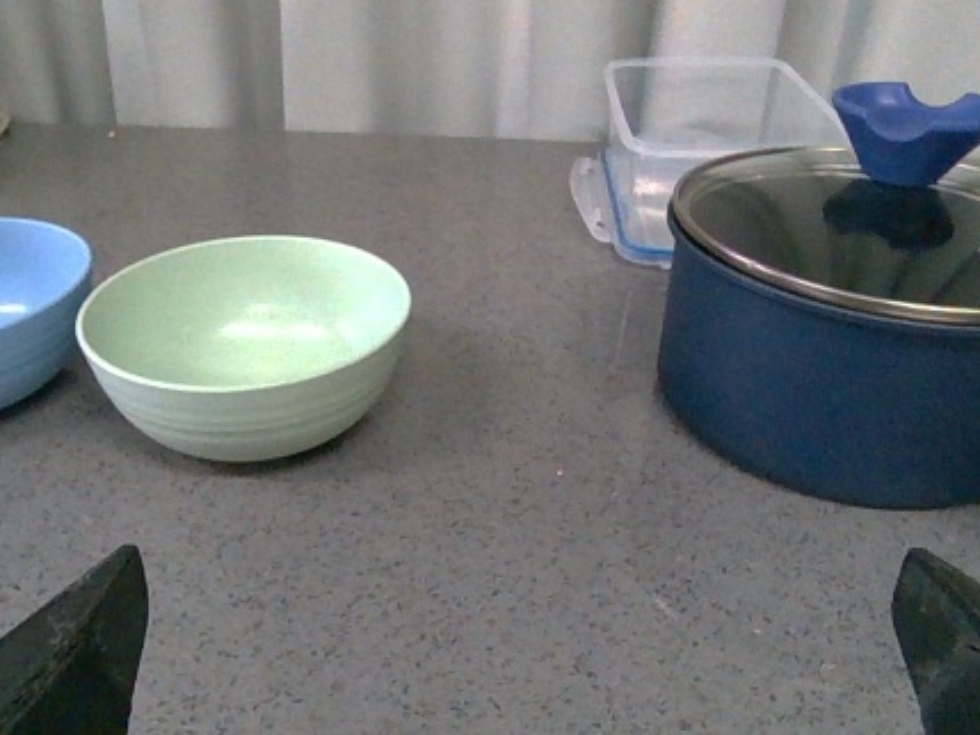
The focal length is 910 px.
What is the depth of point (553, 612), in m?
0.303
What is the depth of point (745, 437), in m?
0.361
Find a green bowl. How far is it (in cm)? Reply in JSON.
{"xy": [241, 350], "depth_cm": 42.9}
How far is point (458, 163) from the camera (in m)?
0.705
